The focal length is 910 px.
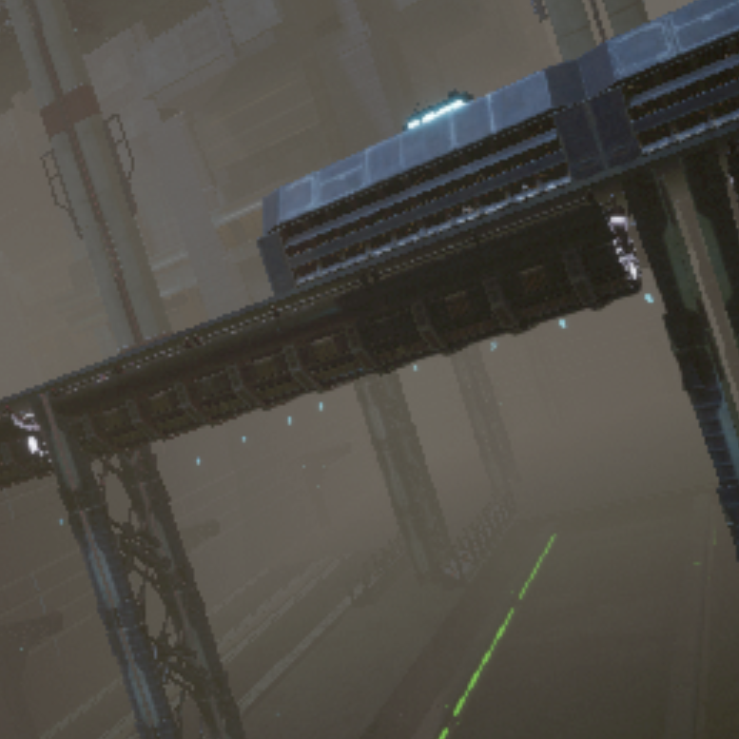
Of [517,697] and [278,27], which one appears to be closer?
[517,697]

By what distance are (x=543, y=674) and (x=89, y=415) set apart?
1798 cm

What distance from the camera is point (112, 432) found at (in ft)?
65.4

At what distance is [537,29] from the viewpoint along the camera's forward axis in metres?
70.0

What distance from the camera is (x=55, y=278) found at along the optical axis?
6332cm

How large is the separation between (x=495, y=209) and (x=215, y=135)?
31504 millimetres

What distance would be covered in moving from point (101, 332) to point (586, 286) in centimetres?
4122

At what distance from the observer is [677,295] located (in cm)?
1613

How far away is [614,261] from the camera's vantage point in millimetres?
15987

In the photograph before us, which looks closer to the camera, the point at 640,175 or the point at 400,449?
the point at 640,175

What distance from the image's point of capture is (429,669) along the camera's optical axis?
3149cm

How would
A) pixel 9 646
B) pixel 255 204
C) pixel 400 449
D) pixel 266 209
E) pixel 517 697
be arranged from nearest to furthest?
pixel 266 209, pixel 517 697, pixel 9 646, pixel 400 449, pixel 255 204

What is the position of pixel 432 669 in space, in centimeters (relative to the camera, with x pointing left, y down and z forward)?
(-188, 1027, 3158)

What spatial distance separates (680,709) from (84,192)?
24.1 m

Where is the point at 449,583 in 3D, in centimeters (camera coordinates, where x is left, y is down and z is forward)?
(-293, 887, 3836)

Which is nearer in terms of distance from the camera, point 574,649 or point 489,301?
point 489,301

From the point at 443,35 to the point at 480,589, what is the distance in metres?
27.6

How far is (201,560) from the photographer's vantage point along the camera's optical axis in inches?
1835

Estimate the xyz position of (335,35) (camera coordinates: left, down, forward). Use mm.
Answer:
(1971, -15001, 42663)

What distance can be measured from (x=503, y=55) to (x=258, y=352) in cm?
4366

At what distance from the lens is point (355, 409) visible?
237 ft

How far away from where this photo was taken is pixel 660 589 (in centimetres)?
3545

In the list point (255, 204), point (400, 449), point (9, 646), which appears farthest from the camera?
point (255, 204)
